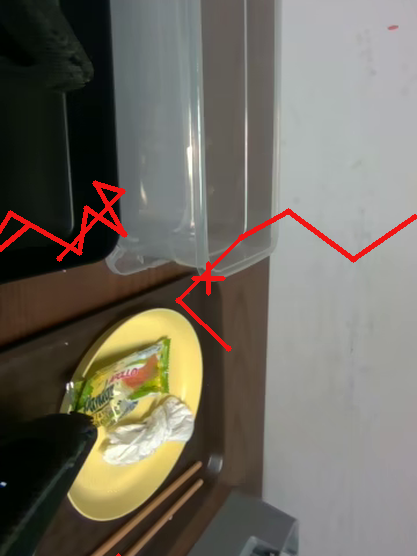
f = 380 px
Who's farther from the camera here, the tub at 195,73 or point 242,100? Point 242,100
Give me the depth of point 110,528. 0.363m
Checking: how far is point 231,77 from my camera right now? 0.344m
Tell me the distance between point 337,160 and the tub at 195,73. 0.362m
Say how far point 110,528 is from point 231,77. 0.438m
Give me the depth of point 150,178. 0.274m
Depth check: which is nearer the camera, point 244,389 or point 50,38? Point 50,38
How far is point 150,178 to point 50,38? 0.202m
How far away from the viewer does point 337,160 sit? 0.534m
